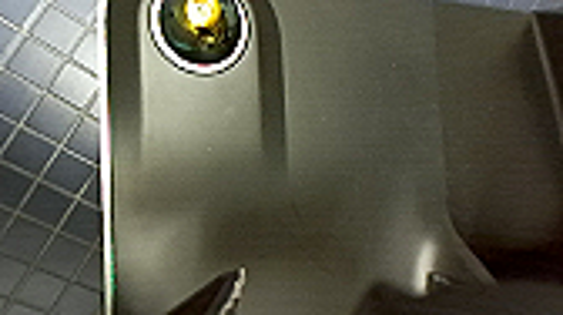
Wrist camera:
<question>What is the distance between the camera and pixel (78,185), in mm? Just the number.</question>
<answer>415</answer>
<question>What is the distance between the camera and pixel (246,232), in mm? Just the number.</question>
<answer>178</answer>
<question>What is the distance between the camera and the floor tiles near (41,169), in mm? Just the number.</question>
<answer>400</answer>
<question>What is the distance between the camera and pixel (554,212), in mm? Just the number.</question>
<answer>287</answer>
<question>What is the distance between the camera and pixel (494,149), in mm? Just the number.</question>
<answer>276</answer>
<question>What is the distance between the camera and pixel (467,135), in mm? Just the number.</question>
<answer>270</answer>
